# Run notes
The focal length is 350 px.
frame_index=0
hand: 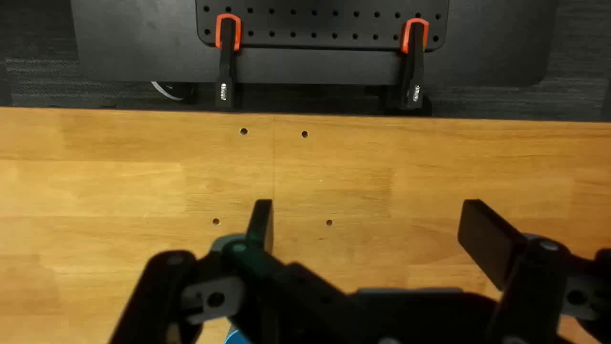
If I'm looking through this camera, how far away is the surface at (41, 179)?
46.2 centimeters.
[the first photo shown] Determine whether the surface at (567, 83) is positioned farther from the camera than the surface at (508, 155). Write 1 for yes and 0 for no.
1
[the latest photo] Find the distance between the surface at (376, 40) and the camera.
47.5 centimeters.
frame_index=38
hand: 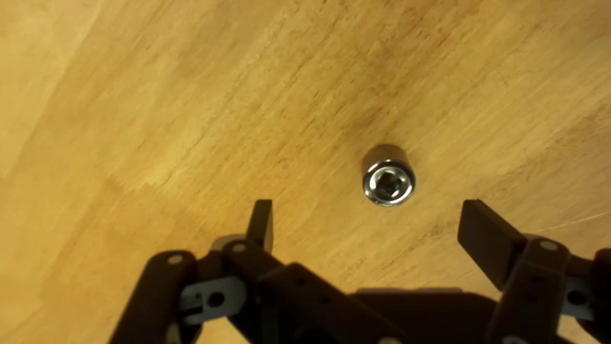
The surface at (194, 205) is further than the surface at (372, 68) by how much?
4.6 centimeters.
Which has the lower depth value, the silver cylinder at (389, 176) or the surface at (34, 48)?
The silver cylinder at (389, 176).
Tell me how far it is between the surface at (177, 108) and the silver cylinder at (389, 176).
13.0 centimeters.
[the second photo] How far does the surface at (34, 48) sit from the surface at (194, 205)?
13.3 centimeters.
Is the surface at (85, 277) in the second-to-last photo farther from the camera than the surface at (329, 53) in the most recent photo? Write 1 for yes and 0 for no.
1
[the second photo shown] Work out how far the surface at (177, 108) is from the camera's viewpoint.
21.0 centimeters.
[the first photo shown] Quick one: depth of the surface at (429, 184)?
49.3 centimeters.
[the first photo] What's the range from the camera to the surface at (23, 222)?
47.5 centimeters.
